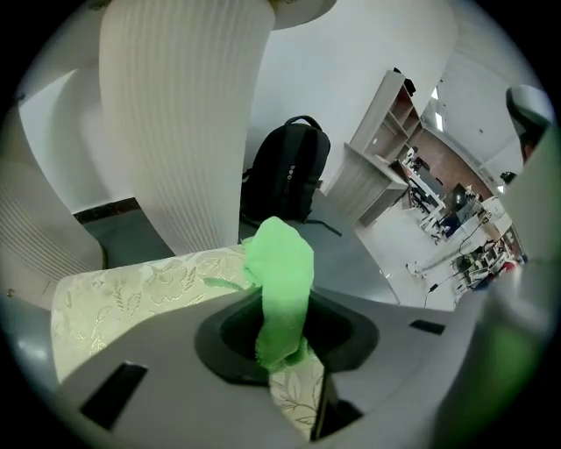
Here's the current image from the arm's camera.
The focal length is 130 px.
Depth of point x=376, y=252 from the viewer? Round it. Answer: ~128 cm
Can you tell if point x=372, y=167 is more than 200 cm away from the camera? (Y/N) Answer: N
Is a bright green cloth visible? (Y/N) Answer: Y
distance camera the black backpack
Round it. Answer: ~50 cm
